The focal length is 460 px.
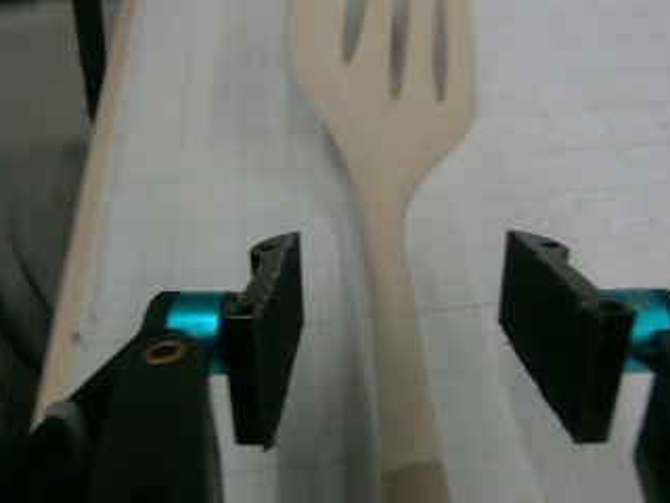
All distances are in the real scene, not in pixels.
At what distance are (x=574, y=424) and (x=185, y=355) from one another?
2.54 inches

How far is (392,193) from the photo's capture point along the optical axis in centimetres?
15.5

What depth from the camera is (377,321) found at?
136mm

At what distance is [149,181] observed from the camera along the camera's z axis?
165 millimetres

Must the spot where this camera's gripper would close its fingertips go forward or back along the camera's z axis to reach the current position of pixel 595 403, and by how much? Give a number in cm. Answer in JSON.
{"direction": "back", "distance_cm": 4.0}

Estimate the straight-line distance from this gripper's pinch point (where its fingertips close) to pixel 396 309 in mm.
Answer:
28

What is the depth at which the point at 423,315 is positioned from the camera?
0.139m

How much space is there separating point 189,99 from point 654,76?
0.196 m

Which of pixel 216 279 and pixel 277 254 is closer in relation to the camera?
pixel 277 254

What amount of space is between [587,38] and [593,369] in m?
0.188

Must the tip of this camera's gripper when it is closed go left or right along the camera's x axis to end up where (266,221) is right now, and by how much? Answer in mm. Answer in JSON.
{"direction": "left", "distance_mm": 37}

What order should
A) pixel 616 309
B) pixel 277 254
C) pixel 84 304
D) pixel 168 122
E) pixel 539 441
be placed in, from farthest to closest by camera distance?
pixel 168 122, pixel 84 304, pixel 539 441, pixel 277 254, pixel 616 309

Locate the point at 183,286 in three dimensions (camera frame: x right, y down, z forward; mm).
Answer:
(-48, 11, 146)

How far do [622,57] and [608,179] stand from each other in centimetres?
7.1

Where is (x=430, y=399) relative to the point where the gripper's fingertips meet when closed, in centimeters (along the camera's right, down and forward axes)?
(1.3, 3.5, 1.5)

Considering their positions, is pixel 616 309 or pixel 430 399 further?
pixel 430 399

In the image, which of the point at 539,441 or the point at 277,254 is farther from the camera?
the point at 539,441

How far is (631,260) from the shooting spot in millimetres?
147

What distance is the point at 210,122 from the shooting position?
0.585 ft

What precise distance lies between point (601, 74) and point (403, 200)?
0.113 metres

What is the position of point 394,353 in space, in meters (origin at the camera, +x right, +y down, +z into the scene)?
(0.017, 0.029, 0.131)

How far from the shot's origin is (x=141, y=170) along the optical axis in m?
0.168

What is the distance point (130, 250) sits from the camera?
15.2cm

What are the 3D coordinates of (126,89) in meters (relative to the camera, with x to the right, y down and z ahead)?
(-0.084, -0.066, 0.188)

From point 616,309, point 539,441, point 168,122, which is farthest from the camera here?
point 168,122

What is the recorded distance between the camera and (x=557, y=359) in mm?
80

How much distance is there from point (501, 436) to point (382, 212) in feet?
0.249
